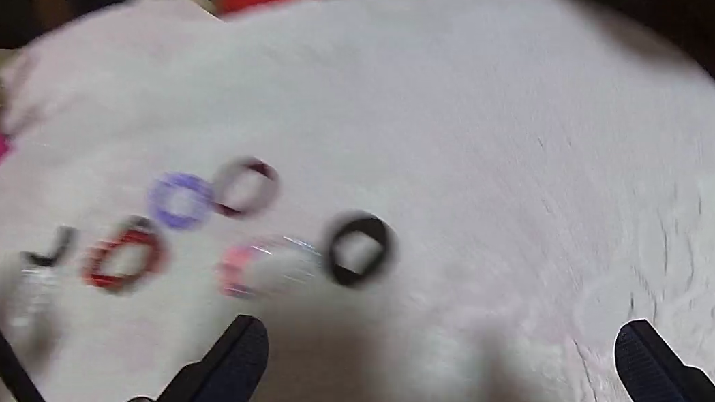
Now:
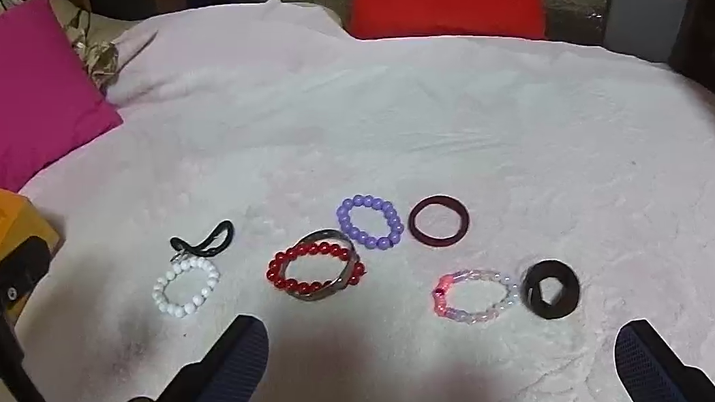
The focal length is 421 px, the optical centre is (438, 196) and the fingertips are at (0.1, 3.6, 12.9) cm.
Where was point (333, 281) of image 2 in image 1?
[135, 270]
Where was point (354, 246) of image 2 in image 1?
[160, 230]
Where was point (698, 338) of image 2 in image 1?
[570, 295]
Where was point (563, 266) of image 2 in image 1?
[372, 219]
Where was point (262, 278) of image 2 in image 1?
[84, 277]
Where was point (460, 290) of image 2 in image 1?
[254, 264]
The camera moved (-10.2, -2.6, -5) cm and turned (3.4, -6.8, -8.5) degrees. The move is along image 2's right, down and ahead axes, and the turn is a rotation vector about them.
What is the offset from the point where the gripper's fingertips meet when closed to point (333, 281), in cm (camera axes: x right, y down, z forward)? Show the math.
Match in image 1: (135, 270)
Lens distortion: too large to triangulate
Depth: about 29.9 cm
Right of the camera: about -7.7 cm
Down from the camera: about 6.2 cm
From the fingertips = (right, down, depth) - fingertips = (-7.7, 6.2, 29.9) - (0.1, 3.6, 12.9) = (-7.8, 2.6, 17.0) cm
If I closed now, would that point be between the fingertips? no
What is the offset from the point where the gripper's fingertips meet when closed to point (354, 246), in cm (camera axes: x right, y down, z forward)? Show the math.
Match in image 1: (160, 230)
Lens distortion: too large to triangulate
Depth: about 32.1 cm
Right of the camera = (x - centre x) * depth / focal length = (354 - 438) * 32.1 / 421 = -6.4 cm
Down from the camera = (y - centre y) * depth / focal length = (246 - 196) * 32.1 / 421 = 3.8 cm
From the fingertips = (right, down, depth) - fingertips = (-6.4, 3.8, 32.1) - (0.1, 3.6, 12.9) = (-6.5, 0.2, 19.2) cm
If I closed now, would that point be between the fingertips? no
